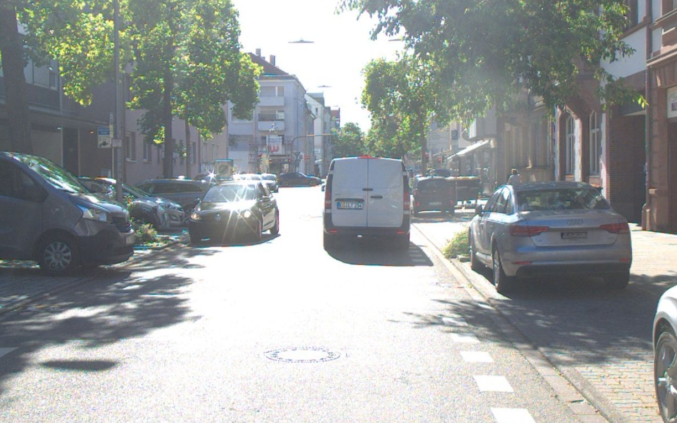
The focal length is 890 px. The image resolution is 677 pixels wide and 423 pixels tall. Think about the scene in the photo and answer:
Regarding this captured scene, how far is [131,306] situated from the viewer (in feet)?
36.2

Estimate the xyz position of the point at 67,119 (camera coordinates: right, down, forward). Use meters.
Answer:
(-10.80, -3.50, 35.52)

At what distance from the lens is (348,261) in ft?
53.2

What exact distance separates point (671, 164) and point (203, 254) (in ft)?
39.3

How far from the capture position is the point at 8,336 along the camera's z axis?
912cm

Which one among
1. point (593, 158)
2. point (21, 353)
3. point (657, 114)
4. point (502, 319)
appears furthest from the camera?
point (593, 158)

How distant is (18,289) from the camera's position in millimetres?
12831

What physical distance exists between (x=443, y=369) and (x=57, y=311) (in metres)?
5.52

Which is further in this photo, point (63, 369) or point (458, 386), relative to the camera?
point (63, 369)

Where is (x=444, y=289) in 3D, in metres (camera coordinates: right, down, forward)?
(1.48, 1.04, 12.51)

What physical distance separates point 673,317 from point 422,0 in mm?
12506

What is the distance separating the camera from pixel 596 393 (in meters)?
6.56

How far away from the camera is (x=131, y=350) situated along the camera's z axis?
8.10 m

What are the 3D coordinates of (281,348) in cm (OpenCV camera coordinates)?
(-51, 119, 816)

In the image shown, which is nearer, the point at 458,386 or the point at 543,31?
the point at 458,386

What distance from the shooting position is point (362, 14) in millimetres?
16929

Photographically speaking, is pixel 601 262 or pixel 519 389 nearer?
pixel 519 389

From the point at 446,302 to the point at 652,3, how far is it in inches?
575

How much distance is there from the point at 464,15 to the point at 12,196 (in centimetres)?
817

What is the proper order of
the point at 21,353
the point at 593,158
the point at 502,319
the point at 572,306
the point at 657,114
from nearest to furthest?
1. the point at 21,353
2. the point at 502,319
3. the point at 572,306
4. the point at 657,114
5. the point at 593,158

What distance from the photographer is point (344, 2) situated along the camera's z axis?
17097 millimetres

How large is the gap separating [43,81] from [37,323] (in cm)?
3104

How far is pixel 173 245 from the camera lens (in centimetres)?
2063
